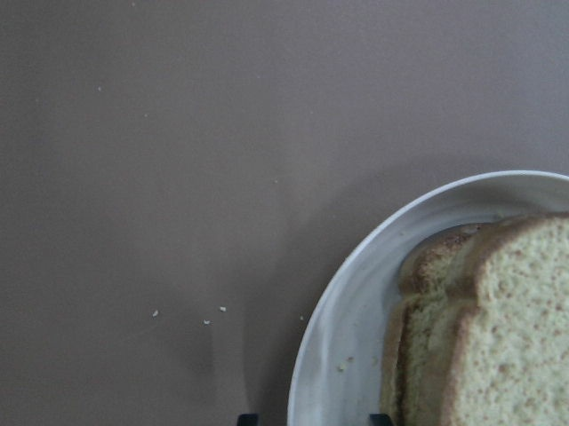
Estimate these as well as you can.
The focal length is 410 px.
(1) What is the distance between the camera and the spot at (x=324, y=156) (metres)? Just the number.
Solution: 0.189
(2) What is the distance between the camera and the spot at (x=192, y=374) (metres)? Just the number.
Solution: 0.179
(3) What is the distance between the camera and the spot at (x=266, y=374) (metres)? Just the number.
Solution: 0.183
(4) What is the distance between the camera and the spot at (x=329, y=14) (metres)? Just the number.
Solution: 0.191
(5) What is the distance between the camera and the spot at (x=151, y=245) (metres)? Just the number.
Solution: 0.177
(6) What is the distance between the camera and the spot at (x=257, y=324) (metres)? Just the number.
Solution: 0.183
